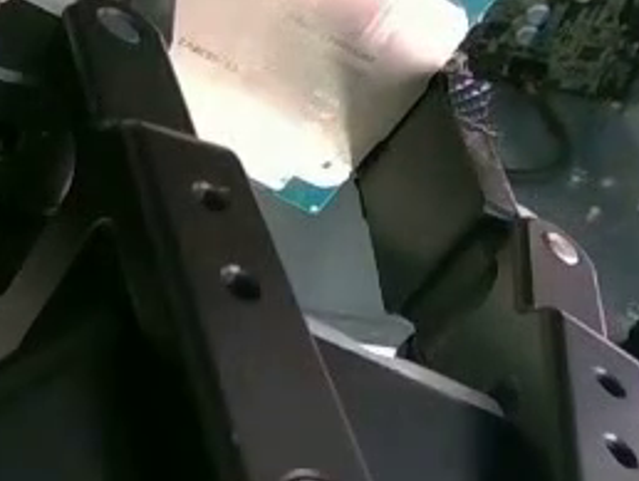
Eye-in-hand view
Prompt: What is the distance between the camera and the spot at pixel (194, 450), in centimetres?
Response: Depth: 6.7 cm.

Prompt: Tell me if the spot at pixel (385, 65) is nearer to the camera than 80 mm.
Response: no

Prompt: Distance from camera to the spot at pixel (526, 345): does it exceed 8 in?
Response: no

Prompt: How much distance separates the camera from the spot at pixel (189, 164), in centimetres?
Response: The depth is 8.8 cm.

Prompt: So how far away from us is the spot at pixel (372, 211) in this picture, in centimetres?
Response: Roughly 15.4 cm from the viewpoint.

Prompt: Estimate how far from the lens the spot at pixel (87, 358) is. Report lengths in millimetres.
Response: About 74 mm from the camera.

